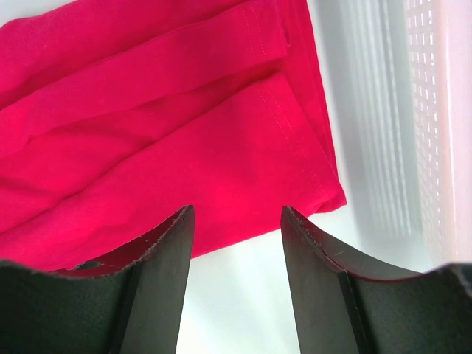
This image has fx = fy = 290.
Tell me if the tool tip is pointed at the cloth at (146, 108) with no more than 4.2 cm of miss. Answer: no
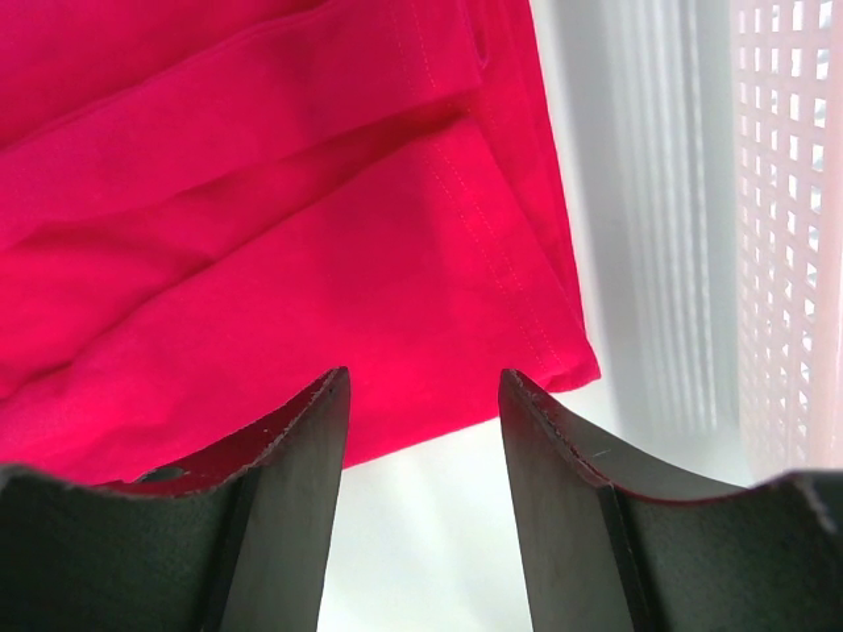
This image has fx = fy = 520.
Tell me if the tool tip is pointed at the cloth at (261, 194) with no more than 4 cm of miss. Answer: no
